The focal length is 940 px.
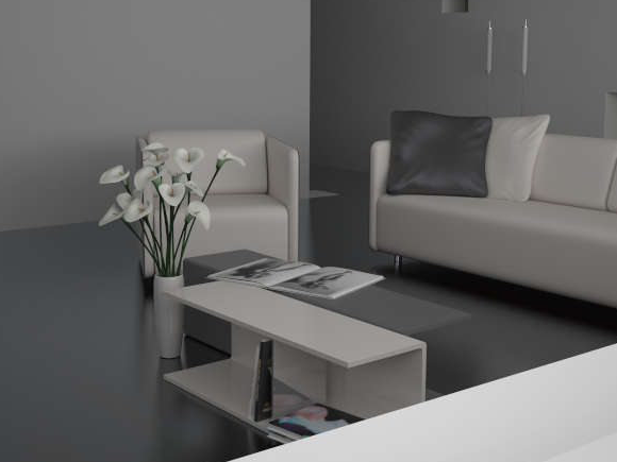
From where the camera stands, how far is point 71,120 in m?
6.11

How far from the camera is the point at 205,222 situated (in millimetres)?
3318

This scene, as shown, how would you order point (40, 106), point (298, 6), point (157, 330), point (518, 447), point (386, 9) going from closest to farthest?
1. point (518, 447)
2. point (157, 330)
3. point (40, 106)
4. point (298, 6)
5. point (386, 9)

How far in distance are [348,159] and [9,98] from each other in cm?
400

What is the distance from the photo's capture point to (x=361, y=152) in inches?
354

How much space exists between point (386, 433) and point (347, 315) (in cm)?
234

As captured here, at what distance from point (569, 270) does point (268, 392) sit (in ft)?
5.92

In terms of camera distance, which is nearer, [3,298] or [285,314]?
[285,314]

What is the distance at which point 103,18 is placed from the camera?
6.13 m

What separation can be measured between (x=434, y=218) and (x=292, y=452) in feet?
13.7

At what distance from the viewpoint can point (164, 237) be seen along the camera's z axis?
449 cm

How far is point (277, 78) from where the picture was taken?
7.01m

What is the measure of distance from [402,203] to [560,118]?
2654 mm

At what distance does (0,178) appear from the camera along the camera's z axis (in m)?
5.90

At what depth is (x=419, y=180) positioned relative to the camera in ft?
16.3

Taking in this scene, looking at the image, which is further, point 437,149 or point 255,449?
point 437,149

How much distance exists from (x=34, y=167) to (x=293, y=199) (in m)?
2.21

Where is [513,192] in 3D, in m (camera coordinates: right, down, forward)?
(1.08, -0.20, 4.88)

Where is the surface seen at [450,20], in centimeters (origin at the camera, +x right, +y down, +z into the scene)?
(121, -179, 783)

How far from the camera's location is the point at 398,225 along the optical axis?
4934mm

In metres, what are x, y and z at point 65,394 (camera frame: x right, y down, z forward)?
(-0.80, 0.54, 3.16)

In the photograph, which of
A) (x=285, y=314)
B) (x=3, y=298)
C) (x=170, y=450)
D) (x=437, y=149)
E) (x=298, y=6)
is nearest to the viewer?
(x=170, y=450)

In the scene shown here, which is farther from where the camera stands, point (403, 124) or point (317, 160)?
point (317, 160)
